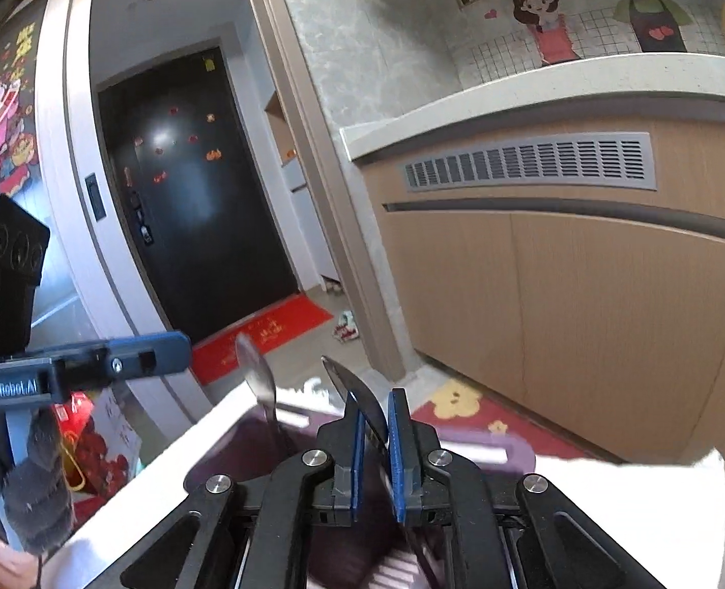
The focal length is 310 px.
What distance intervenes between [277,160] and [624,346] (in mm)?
2241

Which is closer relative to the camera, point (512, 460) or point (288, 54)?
point (512, 460)

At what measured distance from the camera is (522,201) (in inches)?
19.51

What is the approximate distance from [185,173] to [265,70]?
3.014ft

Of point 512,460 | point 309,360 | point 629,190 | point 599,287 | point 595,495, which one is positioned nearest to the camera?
point 512,460

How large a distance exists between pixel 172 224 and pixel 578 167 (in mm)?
2356

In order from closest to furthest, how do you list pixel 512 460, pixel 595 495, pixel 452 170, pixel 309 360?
pixel 512 460 → pixel 595 495 → pixel 452 170 → pixel 309 360

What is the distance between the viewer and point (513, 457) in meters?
0.11

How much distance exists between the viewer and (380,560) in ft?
0.53

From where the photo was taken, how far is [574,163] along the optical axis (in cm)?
36.9

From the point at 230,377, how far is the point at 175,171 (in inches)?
60.17

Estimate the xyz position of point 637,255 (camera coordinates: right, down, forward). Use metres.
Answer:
(0.407, -0.068, 0.330)

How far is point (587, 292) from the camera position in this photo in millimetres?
441

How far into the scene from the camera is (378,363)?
3.861ft

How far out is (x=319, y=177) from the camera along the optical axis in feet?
2.91

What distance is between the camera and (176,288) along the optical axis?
2054 millimetres

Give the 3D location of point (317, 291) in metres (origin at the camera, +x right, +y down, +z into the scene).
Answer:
(-0.343, -0.027, 2.392)

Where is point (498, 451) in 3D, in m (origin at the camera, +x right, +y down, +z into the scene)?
(0.060, 0.069, 0.117)

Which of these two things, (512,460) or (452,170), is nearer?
(512,460)

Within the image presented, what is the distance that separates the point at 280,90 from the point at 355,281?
696 millimetres

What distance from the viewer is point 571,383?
542 millimetres

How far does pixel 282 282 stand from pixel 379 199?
64.88 inches

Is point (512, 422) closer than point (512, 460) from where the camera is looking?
No
